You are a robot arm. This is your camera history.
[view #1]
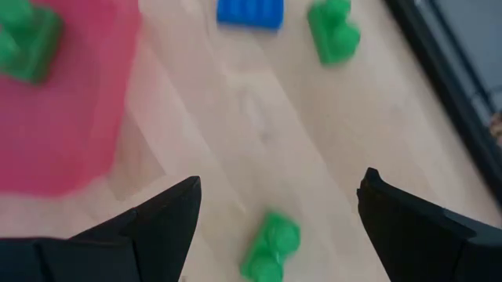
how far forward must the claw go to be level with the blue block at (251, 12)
0.169 m
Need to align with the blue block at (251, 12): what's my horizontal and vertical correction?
0.012 m to the left, 0.087 m up
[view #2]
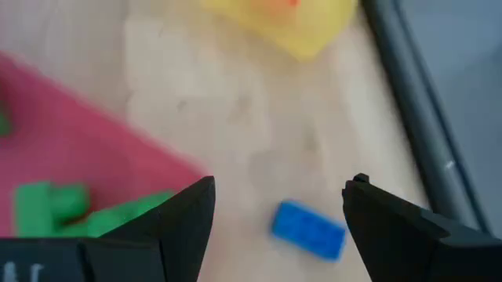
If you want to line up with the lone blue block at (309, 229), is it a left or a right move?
Right
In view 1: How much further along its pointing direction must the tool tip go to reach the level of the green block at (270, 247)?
0.076 m
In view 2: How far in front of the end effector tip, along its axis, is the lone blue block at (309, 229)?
0.084 m
